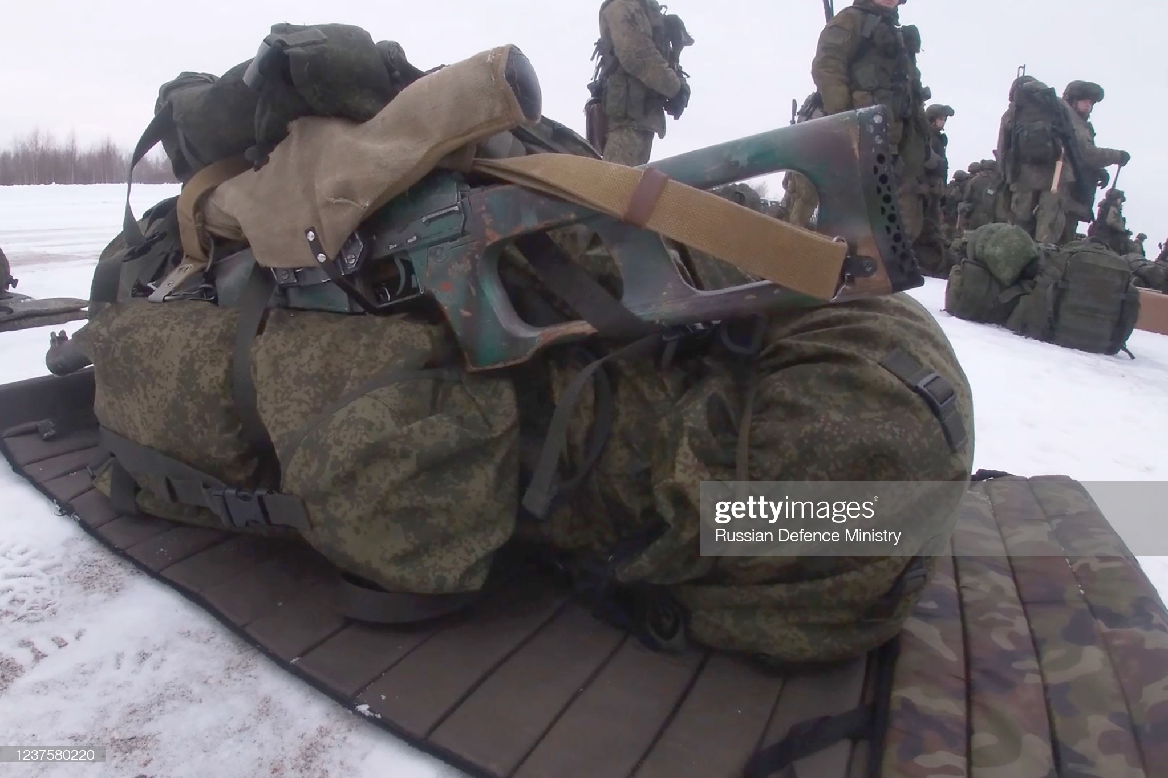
between the tan canvas cover at (361, 162) and the olive green backpack at (1081, 300) which is further from camera
[A] the tan canvas cover [B] the olive green backpack
B
Say which is nearer to the lens: the webbing strap at (687, 217) or pixel (530, 567).
[A] pixel (530, 567) [B] the webbing strap at (687, 217)
B
From this vantage point, how far off is the camouflage duffel bag at (750, 439)?
[A] 1.16m [B] 2.00m
A
How far apart are the webbing strap at (687, 217) and the tan canvas cover at (361, 162) in real space, point to point?
[A] 0.41m [B] 0.25m [C] 1.11m [D] 0.68m
A
Is it more than 1.5m from the camera to the rifle with camouflage paint at (657, 288)?
[A] No [B] Yes
A
How far back from the lens is pixel (837, 323)?
[A] 6.72m [B] 1.18m [C] 2.11m [D] 3.76m
B
Depth reading at pixel (495, 203)?
[A] 0.61m [B] 1.21m
B
please estimate depth for pixel (445, 406)
[A] 0.61m [B] 1.25m [C] 2.55m [D] 5.18m
B
